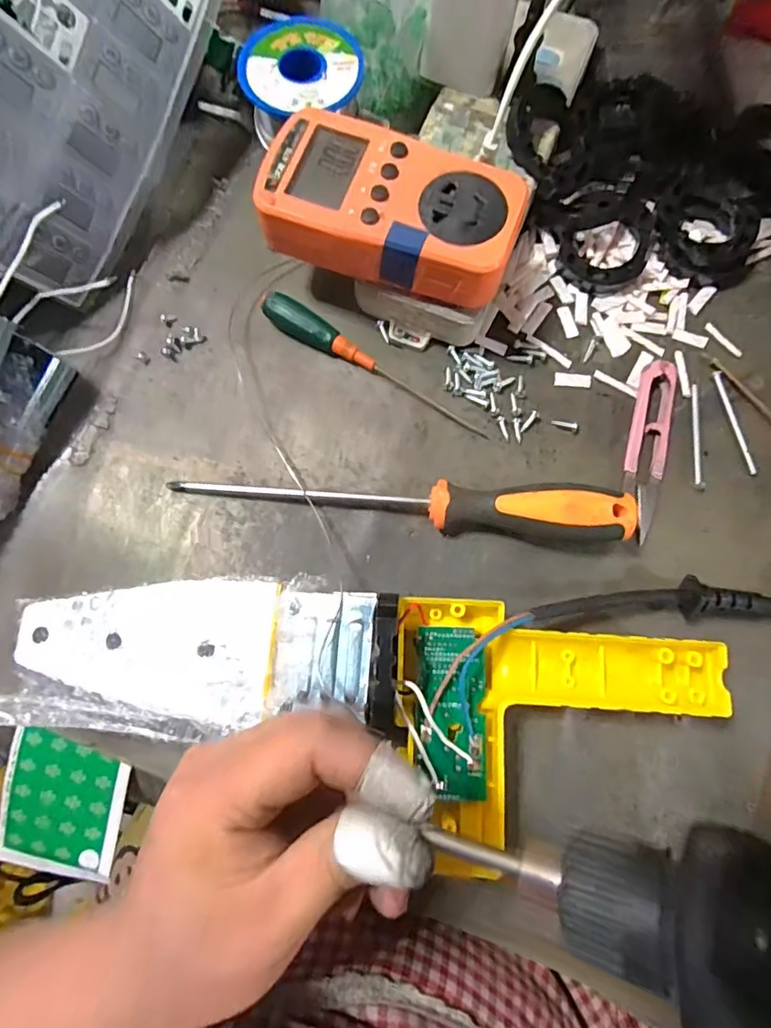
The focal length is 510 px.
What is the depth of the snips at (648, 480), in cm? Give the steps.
Edges: (668, 360), (638, 545)
Actual size parallel to the image plane ≈ 10.4 cm
Size in the image = √((668 - 638)² + (545 - 360)²) = 187 px
Distance from the camera = focal length × actual size / size in the image = 510 × 10.4 / 187 = 28.4 cm
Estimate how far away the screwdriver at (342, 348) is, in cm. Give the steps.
Edges: (273, 291), (478, 436)
Actual size parallel to the image plane ≈ 14.2 cm
Size in the image = √((478 - 273)² + (436 - 291)²) = 251 px
Distance from the camera = focal length × actual size / size in the image = 510 × 14.2 / 251 = 28.9 cm
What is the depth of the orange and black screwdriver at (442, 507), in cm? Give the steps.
Edges: (169, 489), (641, 513)
Actual size parallel to the image plane ≈ 24.6 cm
Size in the image = √((641 - 169)² + (513 - 489)²) = 473 px
Distance from the camera = focal length × actual size / size in the image = 510 × 24.6 / 473 = 26.5 cm
